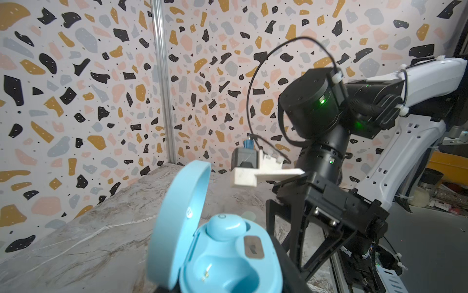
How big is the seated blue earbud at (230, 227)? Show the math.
Real size ≈ 2.0 cm
Edge pixels: (206, 227), (246, 227)
Size in pixels = 246 - 206 = 40 px
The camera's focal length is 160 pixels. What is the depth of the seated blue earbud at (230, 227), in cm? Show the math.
Distance = focal length · real size / size in pixels = 160 · 2.0 / 40 = 8.0 cm
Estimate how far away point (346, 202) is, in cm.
17.8
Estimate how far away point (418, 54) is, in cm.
51.2
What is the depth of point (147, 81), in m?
0.692
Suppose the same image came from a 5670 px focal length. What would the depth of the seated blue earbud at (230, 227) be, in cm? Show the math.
Distance = focal length · real size / size in pixels = 5670 · 2.0 / 40 = 283.5 cm
